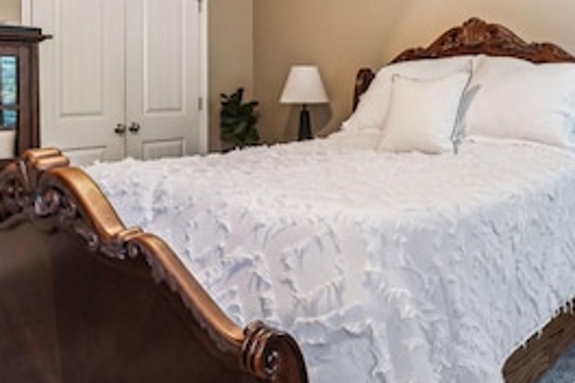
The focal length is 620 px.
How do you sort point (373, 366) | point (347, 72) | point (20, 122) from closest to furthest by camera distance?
point (373, 366) < point (20, 122) < point (347, 72)

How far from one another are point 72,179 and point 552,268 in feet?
5.08

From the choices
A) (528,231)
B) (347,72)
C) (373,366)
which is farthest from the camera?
(347,72)

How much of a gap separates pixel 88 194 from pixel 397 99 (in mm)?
1929

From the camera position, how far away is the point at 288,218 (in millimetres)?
1465

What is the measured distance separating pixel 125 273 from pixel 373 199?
25.5 inches

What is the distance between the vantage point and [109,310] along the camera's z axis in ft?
5.08

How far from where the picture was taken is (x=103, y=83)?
13.4ft

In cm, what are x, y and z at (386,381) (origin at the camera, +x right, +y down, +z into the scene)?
(21, 37, 131)

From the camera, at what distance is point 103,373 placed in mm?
1638

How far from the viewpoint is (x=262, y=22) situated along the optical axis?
486cm

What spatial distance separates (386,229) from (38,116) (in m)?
2.60

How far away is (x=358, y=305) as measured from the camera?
1289 millimetres

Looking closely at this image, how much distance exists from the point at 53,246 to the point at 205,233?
1.22 ft

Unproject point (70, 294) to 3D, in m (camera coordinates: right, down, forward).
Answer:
(-0.50, 0.23, 1.65)

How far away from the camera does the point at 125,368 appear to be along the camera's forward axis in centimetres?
157

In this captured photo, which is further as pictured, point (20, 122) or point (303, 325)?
point (20, 122)

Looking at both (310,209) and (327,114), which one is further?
(327,114)

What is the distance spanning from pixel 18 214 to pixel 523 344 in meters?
1.48

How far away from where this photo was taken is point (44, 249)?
5.52ft

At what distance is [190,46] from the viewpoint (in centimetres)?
452

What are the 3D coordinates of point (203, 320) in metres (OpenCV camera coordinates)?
(-0.15, 0.23, 1.26)

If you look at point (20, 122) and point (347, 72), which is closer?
point (20, 122)
